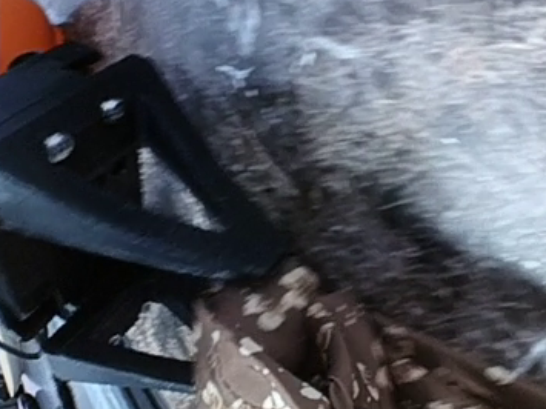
Distance from camera to the spot at <519, 79>: does it exceed 200 mm? (yes/no) -> No.
How far is the spot at <80, 3> from me, looking through this camera (millimetres)? A rough figure will do. -> 305
What's the z-distance of the spot at <532, 185> from the camera (millimetres)? A rough figure will do. -> 93
How much distance separates the camera from the spot at <296, 148> (millimetres)? A rough figure will do. -> 150
What's the distance between the spot at <532, 185> and the spot at <532, 102> (millimetres)? A rough figure will do. -> 16
Looking at this photo, is the spot at <392, 49> farther from the camera than the spot at <532, 102>? (yes/no) -> Yes.
Distance of the spot at <371, 57> from the lens (millimetres)? A rough figure will do. -> 123
